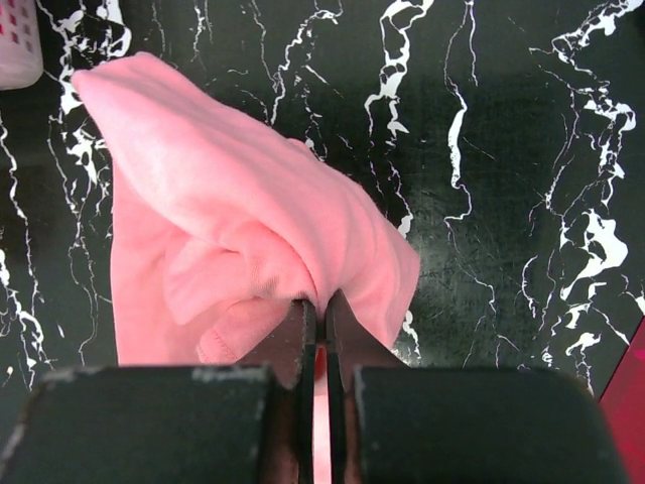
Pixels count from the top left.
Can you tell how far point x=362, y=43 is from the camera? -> Judging by eye, point x=362, y=43 is 247 mm from the camera.
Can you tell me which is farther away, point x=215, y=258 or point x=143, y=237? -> Comparing how far point x=215, y=258 and point x=143, y=237 are from the camera, the farther is point x=143, y=237.
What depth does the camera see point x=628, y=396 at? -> Measured from the camera, point x=628, y=396 is 252 mm away.
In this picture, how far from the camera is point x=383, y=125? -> The estimated depth of point x=383, y=125 from the camera is 252 mm.
